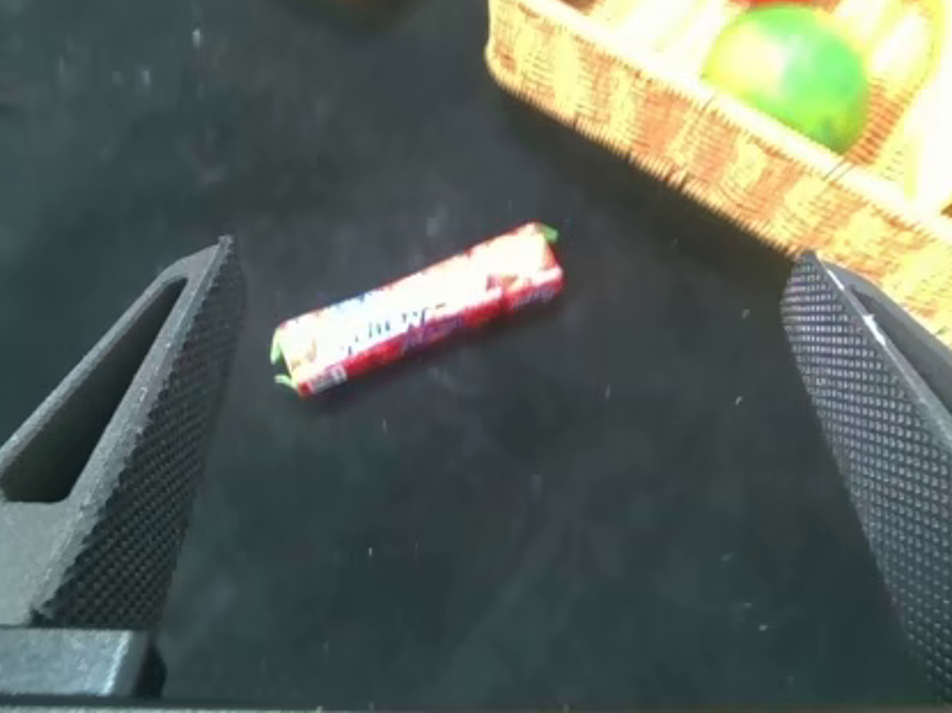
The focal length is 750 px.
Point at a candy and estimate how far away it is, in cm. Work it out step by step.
Position in the image: (418, 310)
Opposite edges: (277, 367), (554, 255)
Span in pixels = sqrt((554 - 277)^2 + (367 - 255)^2) = 299 px
Physical span ≈ 13.1 cm
Depth = focal length * physical span / span in pixels = 750 * 13.1 / 299 = 32.9 cm
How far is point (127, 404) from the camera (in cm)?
9.2
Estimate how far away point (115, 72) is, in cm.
41.8
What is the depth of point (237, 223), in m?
0.372
